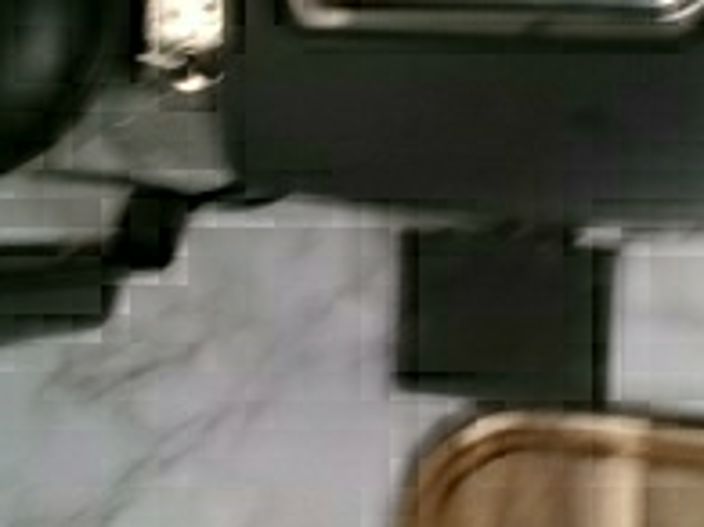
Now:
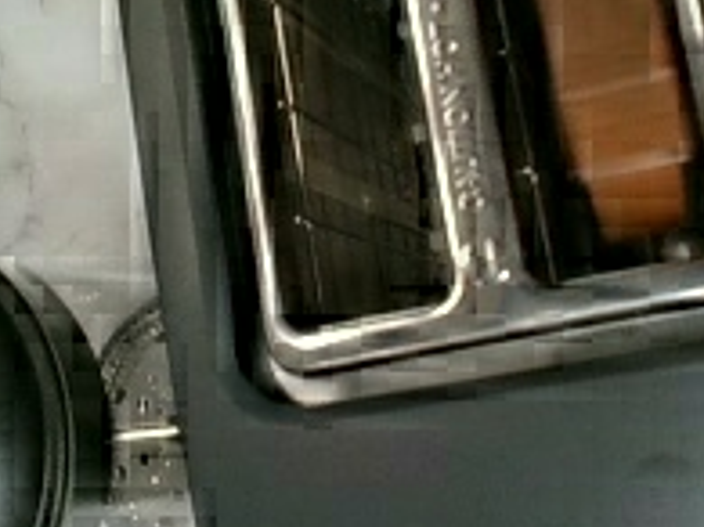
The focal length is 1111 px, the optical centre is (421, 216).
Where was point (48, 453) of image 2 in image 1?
[103, 13]
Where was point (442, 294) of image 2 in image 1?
out of view
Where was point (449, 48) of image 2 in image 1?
out of view
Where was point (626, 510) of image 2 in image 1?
[549, 152]
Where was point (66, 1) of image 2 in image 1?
out of view
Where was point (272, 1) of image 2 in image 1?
out of view
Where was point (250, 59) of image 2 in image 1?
out of view
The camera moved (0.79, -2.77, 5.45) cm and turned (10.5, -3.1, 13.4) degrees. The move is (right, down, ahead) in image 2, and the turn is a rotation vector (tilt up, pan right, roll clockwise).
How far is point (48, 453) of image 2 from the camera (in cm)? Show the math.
Match in image 1: (103, 13)
Lens distortion: small
Without the rotation = (103, 13) rotated by (-10.5, 3.1, -13.4) degrees = (156, 288)
Parallax in y = 288 − 453 = -165 px
Pixels from centre = 288 − 216 = 72 px
Depth = (focal length × move down − pixels from centre × move ahead) / parallax = (1111 × (-2.77) − 72 × 5.45) / (-165) = (-3077.47 − 392.4) / (-165) = -3469.87 / (-165) = 21.0 cm
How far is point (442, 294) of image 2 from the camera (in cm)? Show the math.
Match in image 1: out of view, so can't triangulate
Depth ≈ 21.5 cm
